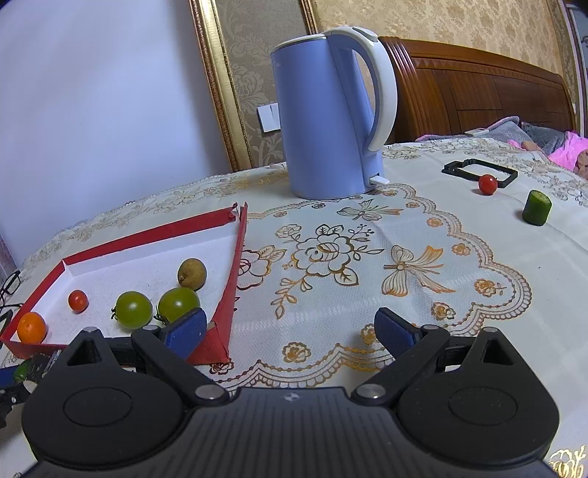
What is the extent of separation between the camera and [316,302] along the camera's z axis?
205 millimetres

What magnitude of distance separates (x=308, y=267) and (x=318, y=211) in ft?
0.397

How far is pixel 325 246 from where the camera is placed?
10.51 inches

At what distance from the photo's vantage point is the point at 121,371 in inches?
2.20

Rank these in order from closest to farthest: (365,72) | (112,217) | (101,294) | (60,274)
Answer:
1. (101,294)
2. (60,274)
3. (112,217)
4. (365,72)

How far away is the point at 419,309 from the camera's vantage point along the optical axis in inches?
6.77

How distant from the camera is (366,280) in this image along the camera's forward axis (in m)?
0.212

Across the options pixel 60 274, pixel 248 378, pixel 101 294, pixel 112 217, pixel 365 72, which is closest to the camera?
pixel 248 378

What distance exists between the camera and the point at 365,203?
0.335 meters

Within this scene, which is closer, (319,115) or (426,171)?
(319,115)

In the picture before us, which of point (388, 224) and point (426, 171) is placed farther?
point (426, 171)

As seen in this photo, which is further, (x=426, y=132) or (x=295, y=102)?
(x=426, y=132)

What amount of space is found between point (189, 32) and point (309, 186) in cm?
81.6

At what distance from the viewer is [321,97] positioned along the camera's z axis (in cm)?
30.9

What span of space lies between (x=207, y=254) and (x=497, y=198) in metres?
0.366

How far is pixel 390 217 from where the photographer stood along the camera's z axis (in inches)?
11.39

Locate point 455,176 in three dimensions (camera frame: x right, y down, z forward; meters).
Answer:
(0.257, -0.107, 0.363)

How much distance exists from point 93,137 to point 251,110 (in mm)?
604

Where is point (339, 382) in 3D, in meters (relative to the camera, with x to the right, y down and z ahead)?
(0.028, 0.078, 0.141)

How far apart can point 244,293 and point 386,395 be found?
0.617 feet

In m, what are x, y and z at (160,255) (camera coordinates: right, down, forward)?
(-0.163, 0.013, 0.319)

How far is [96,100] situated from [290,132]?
34.28 inches

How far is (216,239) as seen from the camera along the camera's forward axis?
1.054 ft
